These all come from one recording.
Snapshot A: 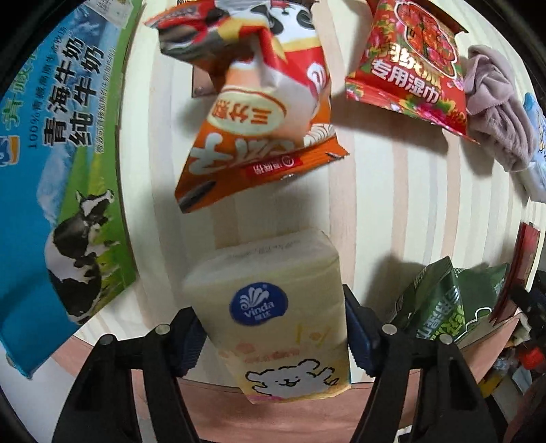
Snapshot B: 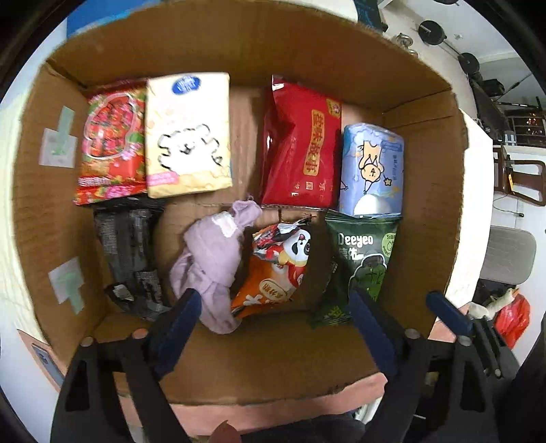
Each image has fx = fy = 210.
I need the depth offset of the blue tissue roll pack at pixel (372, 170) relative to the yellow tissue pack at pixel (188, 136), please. 56 millimetres
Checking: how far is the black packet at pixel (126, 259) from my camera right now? 136 millimetres
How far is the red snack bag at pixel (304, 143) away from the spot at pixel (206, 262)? 114 millimetres
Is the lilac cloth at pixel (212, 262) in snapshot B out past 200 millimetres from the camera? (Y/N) N
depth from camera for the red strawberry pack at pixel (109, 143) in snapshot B 103 millimetres
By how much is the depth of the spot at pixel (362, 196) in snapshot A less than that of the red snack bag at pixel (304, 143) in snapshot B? 62 millimetres
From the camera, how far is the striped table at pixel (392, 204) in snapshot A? 89 millimetres
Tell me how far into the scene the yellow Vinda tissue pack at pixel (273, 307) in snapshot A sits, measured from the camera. 73 millimetres
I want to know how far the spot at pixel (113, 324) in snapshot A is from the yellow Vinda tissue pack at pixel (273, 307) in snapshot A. 149 millimetres
